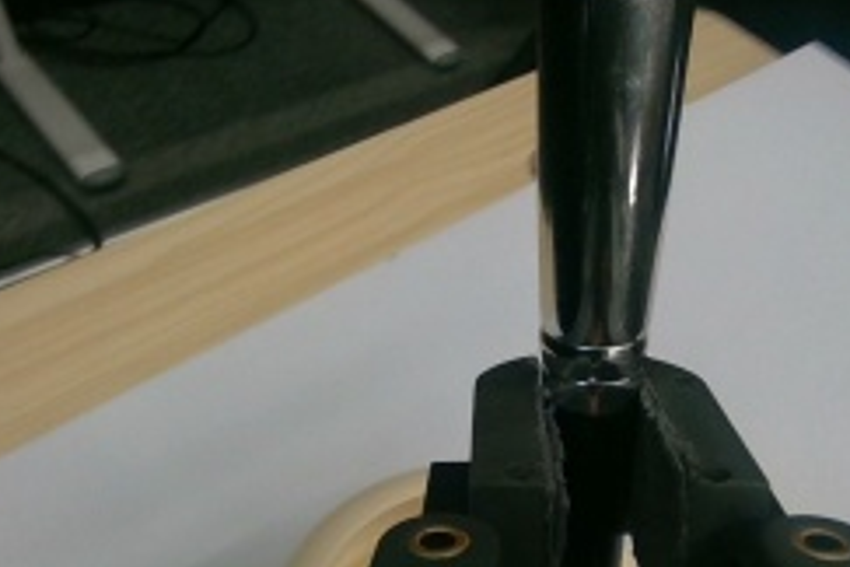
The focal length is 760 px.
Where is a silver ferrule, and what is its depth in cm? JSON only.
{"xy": [613, 15], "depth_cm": 7.1}
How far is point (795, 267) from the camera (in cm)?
41.8
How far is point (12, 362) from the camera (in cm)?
32.7
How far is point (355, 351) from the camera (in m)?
0.34
